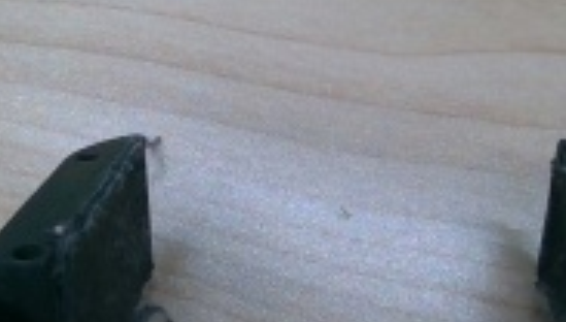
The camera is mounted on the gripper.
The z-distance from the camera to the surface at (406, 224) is 109mm.
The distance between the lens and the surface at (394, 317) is 102mm.
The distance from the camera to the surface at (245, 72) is 124mm.
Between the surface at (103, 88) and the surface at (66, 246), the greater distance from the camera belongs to the surface at (103, 88).
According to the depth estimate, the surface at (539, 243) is 108mm from the camera.
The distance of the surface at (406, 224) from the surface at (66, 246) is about 60mm.
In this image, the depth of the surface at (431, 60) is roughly 125mm.
